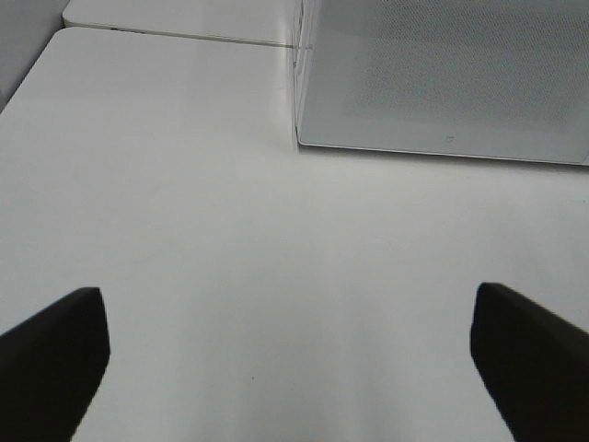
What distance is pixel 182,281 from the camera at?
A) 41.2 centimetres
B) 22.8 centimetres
A
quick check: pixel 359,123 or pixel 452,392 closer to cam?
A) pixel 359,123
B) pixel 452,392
B
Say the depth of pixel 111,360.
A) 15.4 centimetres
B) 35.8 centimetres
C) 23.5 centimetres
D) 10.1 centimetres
B
